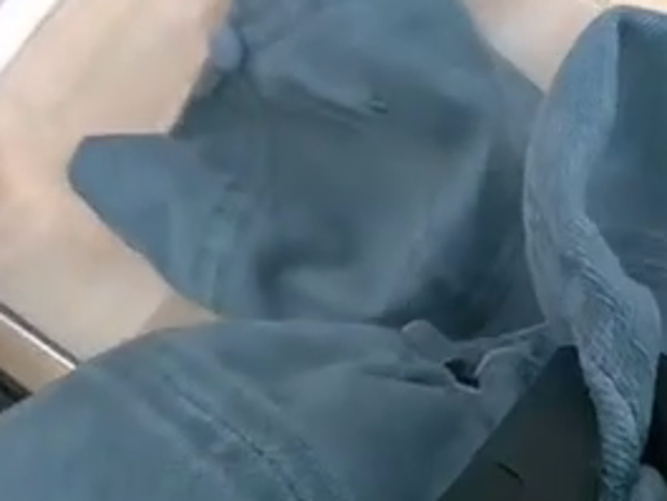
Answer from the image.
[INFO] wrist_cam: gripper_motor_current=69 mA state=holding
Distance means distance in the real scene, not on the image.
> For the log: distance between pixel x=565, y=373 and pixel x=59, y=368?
27.6 cm.
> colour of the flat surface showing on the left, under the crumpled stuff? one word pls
Beige
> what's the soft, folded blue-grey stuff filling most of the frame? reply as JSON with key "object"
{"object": "fabric"}
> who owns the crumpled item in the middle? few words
Can't tell from the photo
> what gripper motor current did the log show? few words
69 mA
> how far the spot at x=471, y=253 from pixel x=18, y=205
18.0 cm.
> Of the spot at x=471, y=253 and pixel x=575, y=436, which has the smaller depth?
Pixel x=575, y=436.
